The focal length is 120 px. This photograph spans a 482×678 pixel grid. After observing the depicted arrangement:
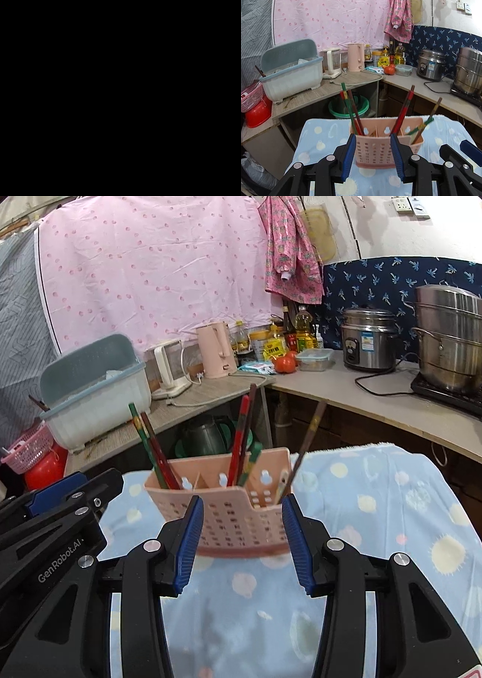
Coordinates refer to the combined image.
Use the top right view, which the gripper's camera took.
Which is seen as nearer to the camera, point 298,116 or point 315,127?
point 315,127

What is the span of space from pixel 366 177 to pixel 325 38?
95.2 centimetres

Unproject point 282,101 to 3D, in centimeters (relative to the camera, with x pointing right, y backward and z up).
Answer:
(-47.7, -57.2, -1.0)

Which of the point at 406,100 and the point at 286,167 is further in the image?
the point at 286,167

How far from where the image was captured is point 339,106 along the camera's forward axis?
913 millimetres

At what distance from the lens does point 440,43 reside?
33.99 inches

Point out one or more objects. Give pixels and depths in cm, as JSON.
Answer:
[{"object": "pink perforated utensil basket", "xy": [375, 152], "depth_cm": 26.0}, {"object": "blue cloth-covered bench", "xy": [328, 139], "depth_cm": 40.2}]

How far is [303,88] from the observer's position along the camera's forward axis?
0.64 m

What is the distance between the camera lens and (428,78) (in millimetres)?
867

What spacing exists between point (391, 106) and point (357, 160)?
82.8cm

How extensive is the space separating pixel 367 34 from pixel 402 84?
673 mm

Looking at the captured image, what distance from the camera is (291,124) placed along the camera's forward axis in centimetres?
61.5

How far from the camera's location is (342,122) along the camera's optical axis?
475 millimetres

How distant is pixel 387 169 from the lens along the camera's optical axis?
0.29 metres

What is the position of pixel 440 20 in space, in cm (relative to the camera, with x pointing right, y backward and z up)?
(82.2, -81.6, 88.0)

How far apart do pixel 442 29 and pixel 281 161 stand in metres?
1.78

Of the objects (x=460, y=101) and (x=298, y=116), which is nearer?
(x=460, y=101)

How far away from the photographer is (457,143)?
311mm
